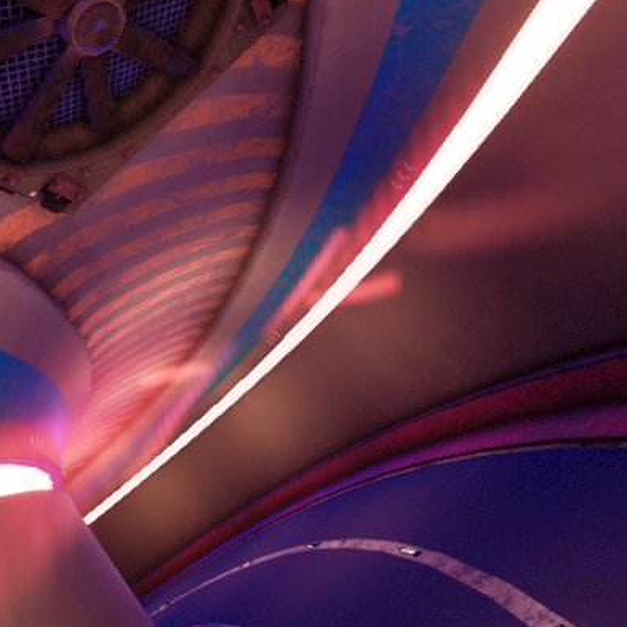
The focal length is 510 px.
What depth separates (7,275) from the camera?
9672 millimetres

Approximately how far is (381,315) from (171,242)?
1005 centimetres

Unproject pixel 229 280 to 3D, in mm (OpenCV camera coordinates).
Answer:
(-4013, -1479, 23668)

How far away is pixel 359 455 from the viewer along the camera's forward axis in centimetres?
2826

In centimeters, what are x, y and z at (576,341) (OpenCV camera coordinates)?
(744, 87, 1576)

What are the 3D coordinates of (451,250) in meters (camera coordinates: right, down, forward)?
(4.41, -2.01, 17.60)

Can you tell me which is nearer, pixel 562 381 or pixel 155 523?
pixel 562 381

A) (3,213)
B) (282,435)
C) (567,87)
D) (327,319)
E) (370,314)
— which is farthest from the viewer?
(282,435)

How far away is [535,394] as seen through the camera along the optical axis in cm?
1760

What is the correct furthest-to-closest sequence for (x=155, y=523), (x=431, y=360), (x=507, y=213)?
(x=155, y=523) → (x=431, y=360) → (x=507, y=213)

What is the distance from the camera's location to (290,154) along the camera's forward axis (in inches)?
608

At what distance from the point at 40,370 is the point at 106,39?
9614 mm

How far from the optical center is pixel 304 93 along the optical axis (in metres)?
12.9

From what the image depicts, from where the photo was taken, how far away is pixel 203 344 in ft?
94.2

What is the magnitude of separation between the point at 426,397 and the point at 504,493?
9011mm

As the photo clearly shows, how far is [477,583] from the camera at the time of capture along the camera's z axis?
11372 millimetres

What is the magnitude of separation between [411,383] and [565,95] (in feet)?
47.6

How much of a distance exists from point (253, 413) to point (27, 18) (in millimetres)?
29279

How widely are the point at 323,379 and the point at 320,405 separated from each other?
2043 millimetres

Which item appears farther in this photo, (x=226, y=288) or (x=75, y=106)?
(x=226, y=288)

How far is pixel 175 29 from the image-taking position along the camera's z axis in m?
8.59

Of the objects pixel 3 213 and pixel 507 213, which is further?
pixel 507 213

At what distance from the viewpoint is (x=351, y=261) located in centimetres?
2177
